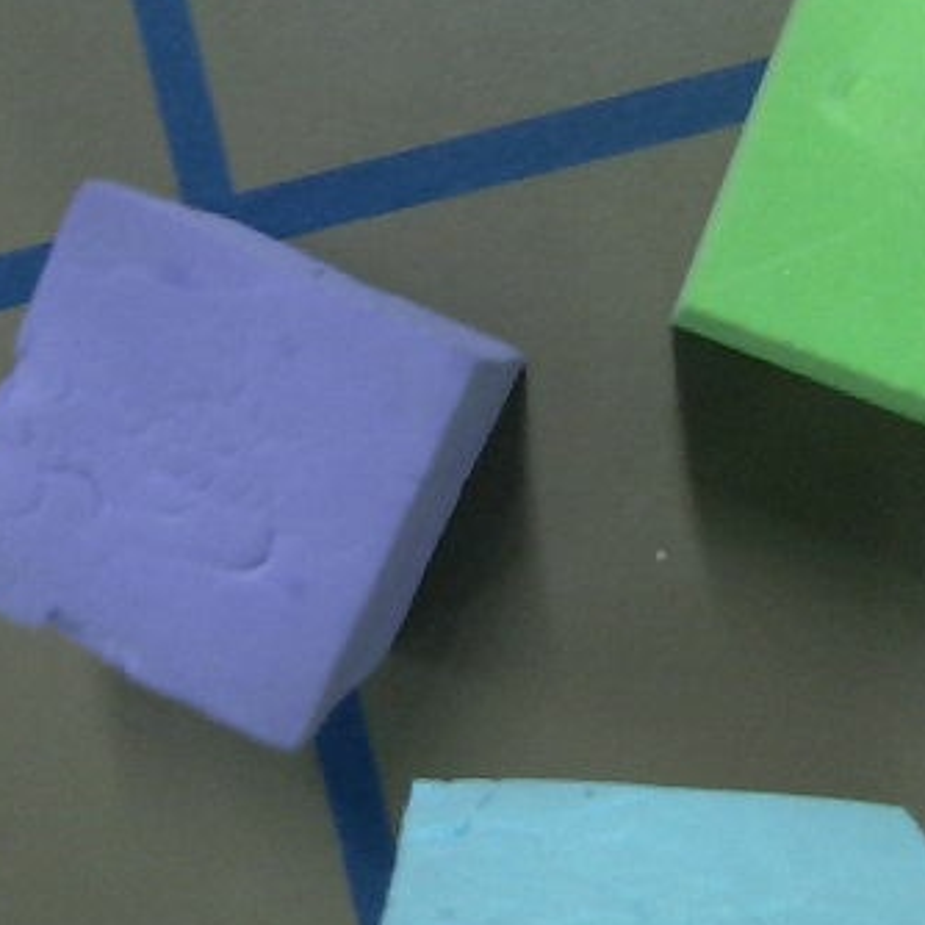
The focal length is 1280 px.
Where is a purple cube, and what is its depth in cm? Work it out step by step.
Location: (228, 444)
Edges: (119, 669), (308, 259)
Apparent span = √((308 − 119)² + (669 − 259)²) = 451 px
True span ≈ 6.0 cm
Depth = focal length × true span / apparent span = 1280 × 6.0 / 451 = 17.0 cm
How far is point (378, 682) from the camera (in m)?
0.225
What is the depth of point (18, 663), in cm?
23.1
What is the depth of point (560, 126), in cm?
22.3
